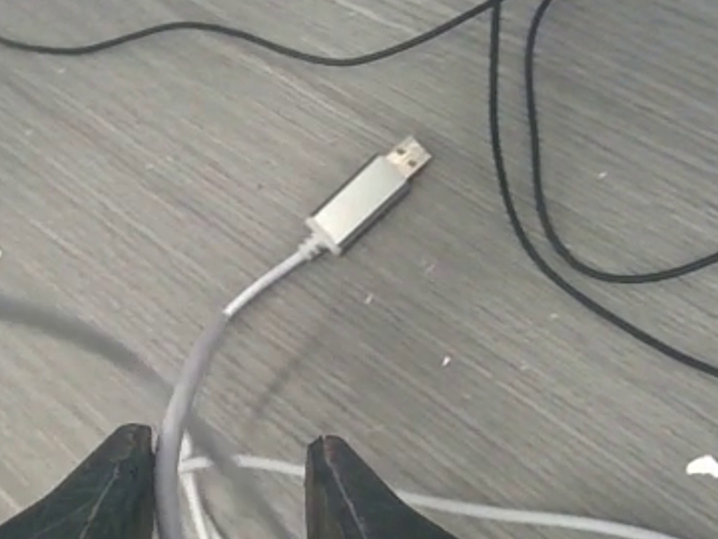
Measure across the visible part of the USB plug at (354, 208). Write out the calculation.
True size ≈ 5.0 cm
Opposite edges: (316, 243), (422, 146)
Size in the image = √((422 − 316)² + (243 − 146)²) = 144 px
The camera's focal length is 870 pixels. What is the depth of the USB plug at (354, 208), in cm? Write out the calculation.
Depth = focal length × true size ÷ size in the image = 870 × 5.0 ÷ 144 = 30.2 cm
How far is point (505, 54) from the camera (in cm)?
29.9
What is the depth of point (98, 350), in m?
0.335
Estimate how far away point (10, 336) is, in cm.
35.5
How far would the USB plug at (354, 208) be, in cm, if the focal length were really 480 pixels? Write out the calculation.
Depth = focal length × true size ÷ size in the image = 480 × 5.0 ÷ 144 = 16.7 cm
